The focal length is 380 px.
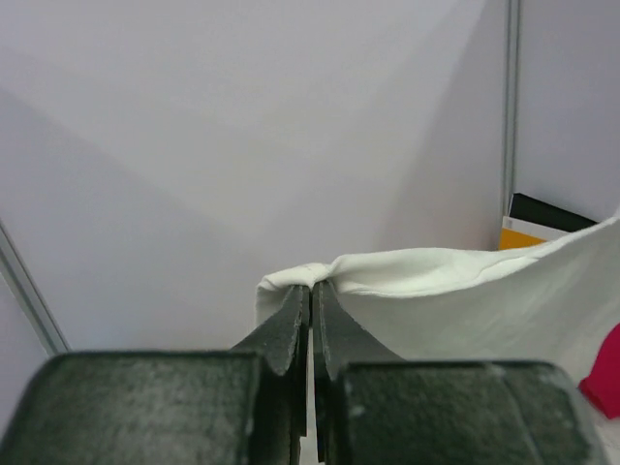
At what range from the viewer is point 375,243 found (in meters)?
1.01

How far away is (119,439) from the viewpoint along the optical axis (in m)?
0.03

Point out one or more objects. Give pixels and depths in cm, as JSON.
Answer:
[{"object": "cloth", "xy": [465, 300], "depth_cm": 17.6}]

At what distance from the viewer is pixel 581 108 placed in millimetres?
857

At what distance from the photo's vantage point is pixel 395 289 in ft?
0.54

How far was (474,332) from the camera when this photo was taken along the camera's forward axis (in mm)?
192

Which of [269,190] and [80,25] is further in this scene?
[269,190]

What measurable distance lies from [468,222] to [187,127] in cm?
80.6

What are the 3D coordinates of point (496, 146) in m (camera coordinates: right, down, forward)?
(0.505, -0.244, 1.054)

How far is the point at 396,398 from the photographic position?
0.03 m

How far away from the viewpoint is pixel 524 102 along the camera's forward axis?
981mm

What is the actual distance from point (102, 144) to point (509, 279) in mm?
740

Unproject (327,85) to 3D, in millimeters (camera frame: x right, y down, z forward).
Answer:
(27, -323, 826)

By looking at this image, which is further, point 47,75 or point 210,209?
point 210,209

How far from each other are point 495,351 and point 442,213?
900 millimetres

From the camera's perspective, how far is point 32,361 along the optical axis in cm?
69.1

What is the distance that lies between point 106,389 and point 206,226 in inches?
32.45

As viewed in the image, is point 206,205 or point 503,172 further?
point 503,172
